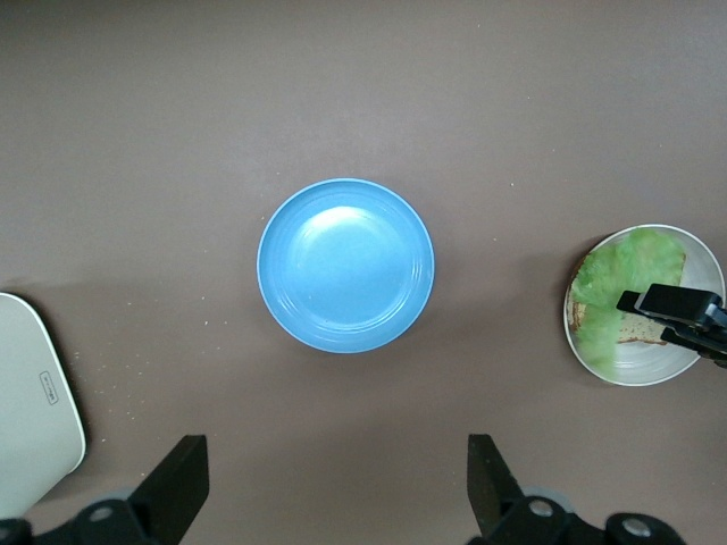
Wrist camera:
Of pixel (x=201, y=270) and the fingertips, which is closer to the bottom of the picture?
the fingertips

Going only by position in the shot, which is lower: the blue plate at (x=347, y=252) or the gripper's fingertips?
the gripper's fingertips

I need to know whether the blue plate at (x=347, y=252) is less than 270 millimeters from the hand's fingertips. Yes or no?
no

